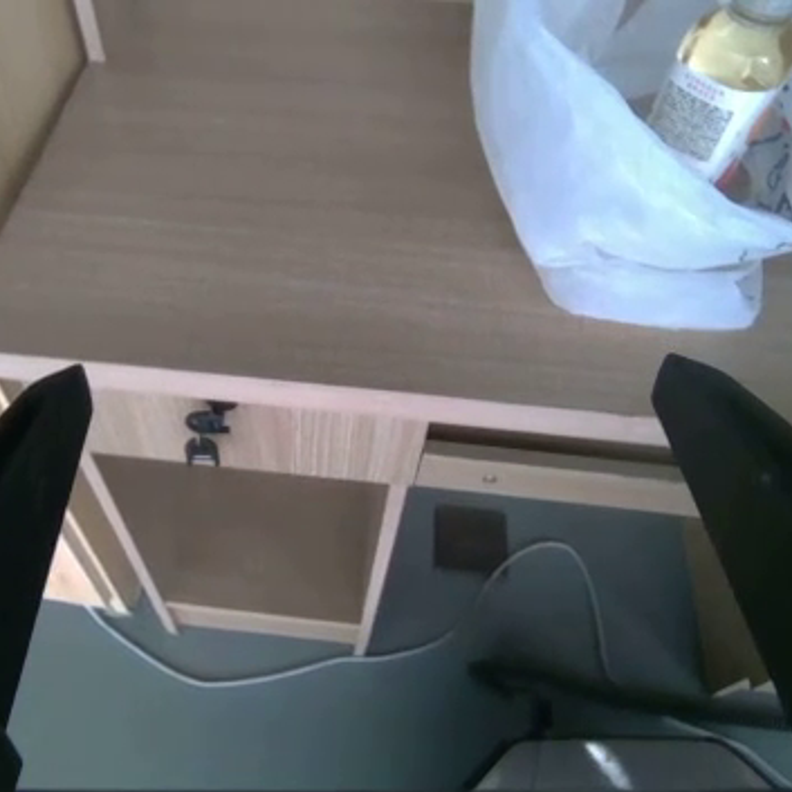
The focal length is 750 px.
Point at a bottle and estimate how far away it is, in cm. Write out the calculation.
Position in the image: (741, 48)
Endpoints: (680, 45), (771, 99)
Apparent span = sqrt((771 - 680)^2 + (99 - 45)^2) = 106 px
True span ≈ 6.2 cm
Distance = focal length * true span / apparent span = 750 * 6.2 / 106 = 43.9 cm
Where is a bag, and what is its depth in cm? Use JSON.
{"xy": [647, 247], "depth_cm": 42.1}
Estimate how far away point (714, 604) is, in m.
1.060
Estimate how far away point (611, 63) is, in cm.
56.7
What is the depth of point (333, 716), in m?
1.033
